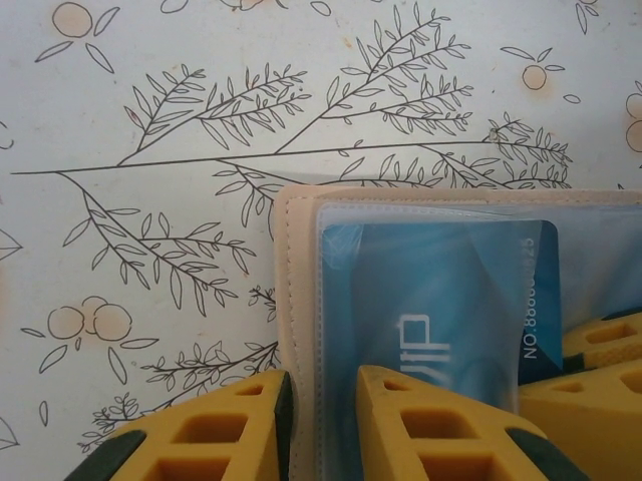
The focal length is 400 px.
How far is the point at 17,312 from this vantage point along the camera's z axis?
0.309 feet

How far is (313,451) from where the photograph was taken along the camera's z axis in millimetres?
102

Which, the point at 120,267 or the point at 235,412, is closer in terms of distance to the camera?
the point at 235,412

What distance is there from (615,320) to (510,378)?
0.03 meters

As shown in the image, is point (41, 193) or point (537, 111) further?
point (537, 111)

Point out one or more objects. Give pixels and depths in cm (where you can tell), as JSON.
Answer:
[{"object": "clear sleeve", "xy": [335, 261]}, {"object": "blue card", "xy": [441, 301], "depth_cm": 10.5}, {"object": "holder", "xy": [296, 301], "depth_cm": 10.3}]

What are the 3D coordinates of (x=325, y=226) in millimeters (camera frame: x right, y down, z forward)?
(2, -4, 101)

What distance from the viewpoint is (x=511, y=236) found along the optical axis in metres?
0.11

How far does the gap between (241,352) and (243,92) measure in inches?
2.73

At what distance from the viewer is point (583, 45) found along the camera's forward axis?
127mm

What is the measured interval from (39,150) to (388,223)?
3.54 inches

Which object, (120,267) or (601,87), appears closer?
(120,267)

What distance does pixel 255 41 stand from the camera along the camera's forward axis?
0.354ft

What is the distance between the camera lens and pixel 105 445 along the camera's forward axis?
0.197ft

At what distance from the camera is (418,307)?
0.10 meters

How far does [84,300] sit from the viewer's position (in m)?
0.10

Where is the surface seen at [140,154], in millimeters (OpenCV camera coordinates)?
(-45, -22, 101)

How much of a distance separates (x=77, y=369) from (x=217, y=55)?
0.289 ft
